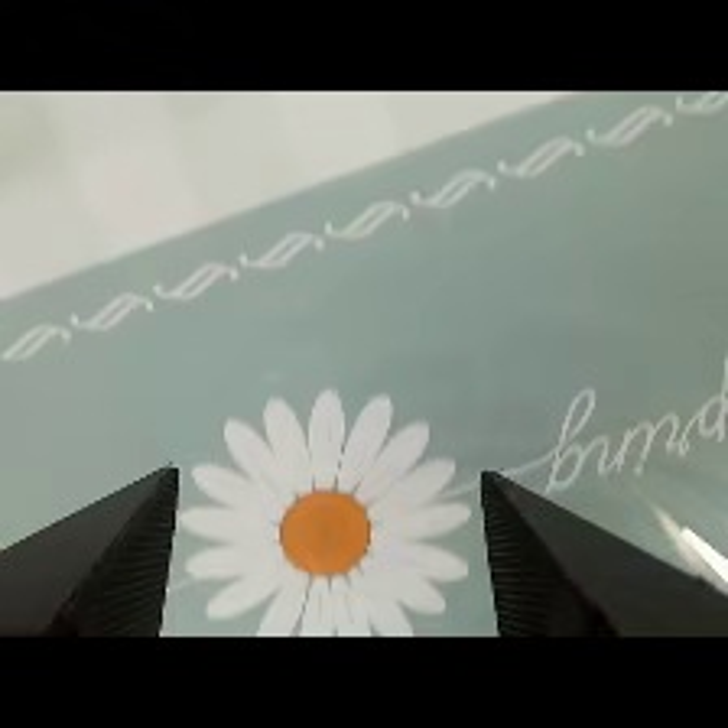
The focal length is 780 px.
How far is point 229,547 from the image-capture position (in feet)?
1.07

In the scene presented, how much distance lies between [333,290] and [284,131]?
0.205 ft

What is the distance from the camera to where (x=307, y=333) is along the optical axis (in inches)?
12.17

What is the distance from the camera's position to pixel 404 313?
30.9 centimetres

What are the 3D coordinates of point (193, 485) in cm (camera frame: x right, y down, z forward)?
(-5.9, 4.5, 31.9)

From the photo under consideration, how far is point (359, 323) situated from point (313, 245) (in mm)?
35

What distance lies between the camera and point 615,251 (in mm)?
308

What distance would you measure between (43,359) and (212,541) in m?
0.10

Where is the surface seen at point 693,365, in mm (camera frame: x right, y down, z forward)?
(146, -4, 321)

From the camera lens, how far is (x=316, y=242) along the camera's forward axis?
301 mm

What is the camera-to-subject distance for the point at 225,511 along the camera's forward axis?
322mm

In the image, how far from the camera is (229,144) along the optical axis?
0.955 ft

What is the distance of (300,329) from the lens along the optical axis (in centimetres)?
30.9

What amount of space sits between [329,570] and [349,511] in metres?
0.03

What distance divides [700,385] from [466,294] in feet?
0.35

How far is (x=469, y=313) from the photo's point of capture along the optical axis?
0.31 metres

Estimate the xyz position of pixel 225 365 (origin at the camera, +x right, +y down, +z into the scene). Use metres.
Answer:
(-0.045, -0.004, 0.310)

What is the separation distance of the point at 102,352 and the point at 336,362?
3.62 inches
